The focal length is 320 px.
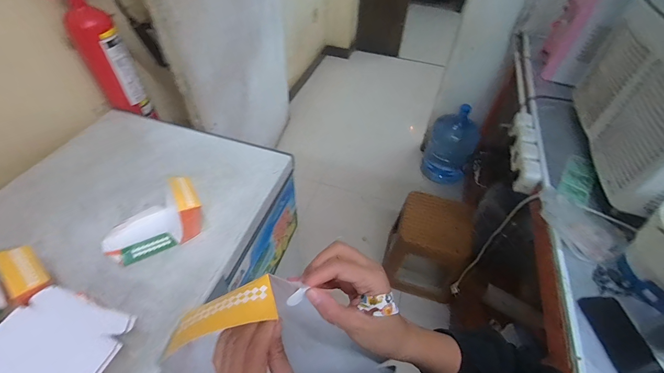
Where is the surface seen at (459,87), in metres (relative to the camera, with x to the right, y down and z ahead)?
(0.810, -0.632, 2.020)

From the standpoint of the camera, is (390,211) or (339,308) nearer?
(339,308)

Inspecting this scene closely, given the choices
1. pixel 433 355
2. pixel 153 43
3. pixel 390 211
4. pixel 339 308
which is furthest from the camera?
pixel 390 211

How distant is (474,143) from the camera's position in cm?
173.8

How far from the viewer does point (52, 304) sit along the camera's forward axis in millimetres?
511

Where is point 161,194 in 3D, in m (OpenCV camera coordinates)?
(-0.411, 0.019, 0.771)

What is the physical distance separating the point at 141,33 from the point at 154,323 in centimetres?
85.3

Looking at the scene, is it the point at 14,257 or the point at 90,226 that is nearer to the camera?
the point at 14,257

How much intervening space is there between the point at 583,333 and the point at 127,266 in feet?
2.86

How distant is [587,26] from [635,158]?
25.81 inches

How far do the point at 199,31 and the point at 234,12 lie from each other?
1.352 ft

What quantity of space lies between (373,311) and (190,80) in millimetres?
1085

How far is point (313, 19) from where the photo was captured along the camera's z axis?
253.7 cm

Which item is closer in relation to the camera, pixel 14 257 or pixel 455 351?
pixel 455 351

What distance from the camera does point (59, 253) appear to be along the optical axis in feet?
2.19

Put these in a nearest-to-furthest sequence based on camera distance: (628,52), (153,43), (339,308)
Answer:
(339,308), (628,52), (153,43)

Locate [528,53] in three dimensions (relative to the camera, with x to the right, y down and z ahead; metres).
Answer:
(0.842, -0.568, 1.356)

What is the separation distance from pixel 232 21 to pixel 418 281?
4.835ft

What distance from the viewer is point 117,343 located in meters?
0.49

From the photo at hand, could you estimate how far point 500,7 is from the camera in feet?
5.15

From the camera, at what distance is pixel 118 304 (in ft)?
1.93

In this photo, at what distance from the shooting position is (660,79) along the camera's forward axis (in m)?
0.64

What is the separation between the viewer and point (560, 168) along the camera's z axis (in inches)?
35.03
